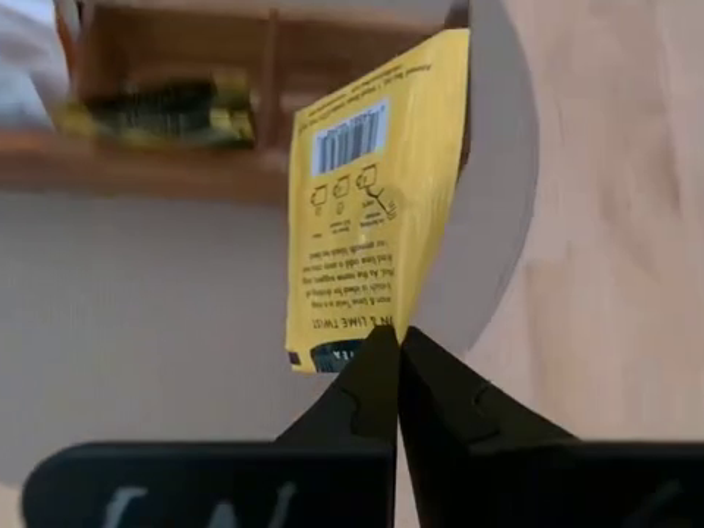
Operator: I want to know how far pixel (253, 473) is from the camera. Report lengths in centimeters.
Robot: 3.4
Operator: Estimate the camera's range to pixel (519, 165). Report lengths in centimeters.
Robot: 24.9
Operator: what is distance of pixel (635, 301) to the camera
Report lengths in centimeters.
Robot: 23.9
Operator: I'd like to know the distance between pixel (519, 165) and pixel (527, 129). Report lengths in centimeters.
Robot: 2.1
